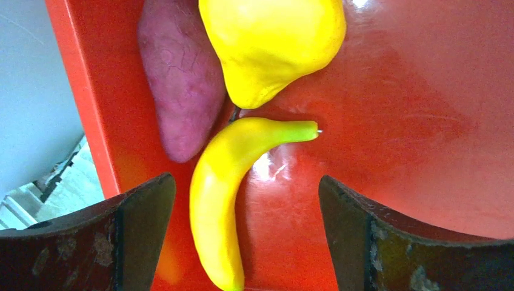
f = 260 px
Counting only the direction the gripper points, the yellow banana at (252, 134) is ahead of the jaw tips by 3.2 cm.
